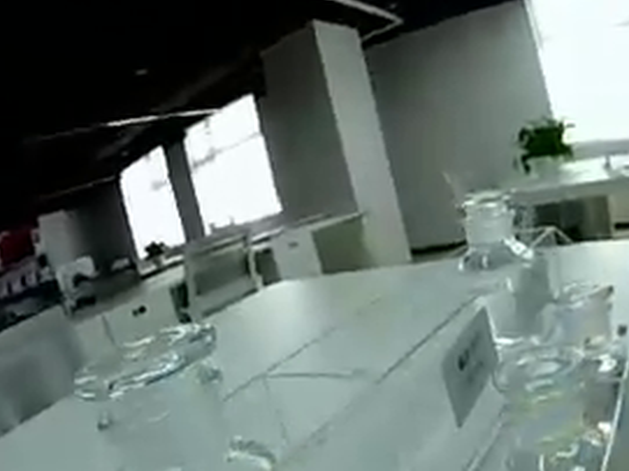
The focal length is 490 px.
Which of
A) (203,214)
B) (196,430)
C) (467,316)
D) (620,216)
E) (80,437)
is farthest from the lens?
(203,214)

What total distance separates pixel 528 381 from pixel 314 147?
14.746 feet

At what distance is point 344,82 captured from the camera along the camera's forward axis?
4.533 meters

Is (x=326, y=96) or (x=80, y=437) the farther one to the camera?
(x=326, y=96)

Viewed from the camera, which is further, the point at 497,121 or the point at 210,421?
the point at 497,121

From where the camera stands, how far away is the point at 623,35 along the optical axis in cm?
383.7

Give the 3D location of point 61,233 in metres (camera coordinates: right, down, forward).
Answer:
(-3.770, -0.209, 6.587)

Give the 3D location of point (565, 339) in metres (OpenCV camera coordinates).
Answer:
(0.135, 0.055, 0.237)

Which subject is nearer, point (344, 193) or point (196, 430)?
point (196, 430)

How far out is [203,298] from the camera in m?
2.568

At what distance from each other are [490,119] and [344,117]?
159.1 centimetres

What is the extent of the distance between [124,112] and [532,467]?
5.954 meters

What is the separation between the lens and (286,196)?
4.905 m

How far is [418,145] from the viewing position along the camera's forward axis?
537.7 cm

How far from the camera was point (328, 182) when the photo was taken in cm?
455.1

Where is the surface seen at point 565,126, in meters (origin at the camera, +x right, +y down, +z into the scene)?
(1.462, -0.721, 2.661)

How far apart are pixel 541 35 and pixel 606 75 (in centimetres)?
77.4

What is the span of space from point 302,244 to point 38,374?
252.4 cm

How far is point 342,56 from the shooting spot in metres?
4.576

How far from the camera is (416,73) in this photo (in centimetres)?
524.1

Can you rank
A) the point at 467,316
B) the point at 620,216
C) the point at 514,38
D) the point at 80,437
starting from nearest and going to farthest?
1. the point at 467,316
2. the point at 80,437
3. the point at 620,216
4. the point at 514,38

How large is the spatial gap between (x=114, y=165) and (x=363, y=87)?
12.876ft

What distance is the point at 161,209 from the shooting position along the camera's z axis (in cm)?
654.5
